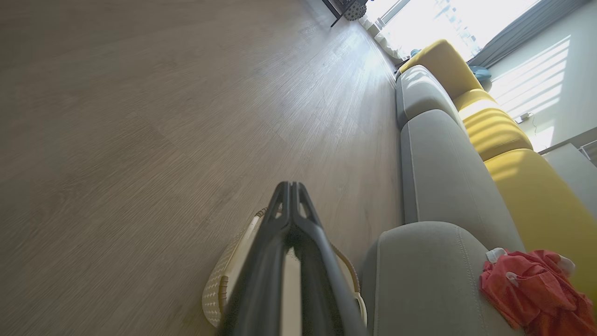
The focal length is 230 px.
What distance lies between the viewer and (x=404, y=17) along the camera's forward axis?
3111mm

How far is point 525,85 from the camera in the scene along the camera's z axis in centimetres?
226.1

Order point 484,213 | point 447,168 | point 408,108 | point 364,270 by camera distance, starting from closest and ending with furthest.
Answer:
point 364,270
point 484,213
point 447,168
point 408,108

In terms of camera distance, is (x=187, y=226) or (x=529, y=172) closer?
(x=187, y=226)

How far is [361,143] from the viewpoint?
1.248 metres

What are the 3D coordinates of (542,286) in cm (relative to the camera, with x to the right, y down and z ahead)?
(48.1, 24.6, 41.4)

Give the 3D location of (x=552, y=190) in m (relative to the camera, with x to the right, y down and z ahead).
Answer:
(1.411, 0.162, 1.186)

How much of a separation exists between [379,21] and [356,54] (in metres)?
1.602

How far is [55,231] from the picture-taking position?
14.07 inches

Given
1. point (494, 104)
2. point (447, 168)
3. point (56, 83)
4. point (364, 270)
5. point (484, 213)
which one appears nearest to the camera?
point (56, 83)

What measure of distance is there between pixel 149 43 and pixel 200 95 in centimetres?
20.7

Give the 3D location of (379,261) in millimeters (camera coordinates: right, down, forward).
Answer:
(239, 289, 652)

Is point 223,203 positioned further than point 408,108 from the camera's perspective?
No

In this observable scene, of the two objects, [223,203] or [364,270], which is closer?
[223,203]

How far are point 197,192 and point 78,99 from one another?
0.314m

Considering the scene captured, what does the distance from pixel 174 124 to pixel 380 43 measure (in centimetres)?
351.5

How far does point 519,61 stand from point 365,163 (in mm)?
2990

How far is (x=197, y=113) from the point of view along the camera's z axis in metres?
0.644

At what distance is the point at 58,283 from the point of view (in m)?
0.331

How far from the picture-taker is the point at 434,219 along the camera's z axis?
3.089 feet

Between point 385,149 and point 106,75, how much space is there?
1.366 m

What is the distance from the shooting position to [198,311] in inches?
16.58

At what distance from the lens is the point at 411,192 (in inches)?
46.05
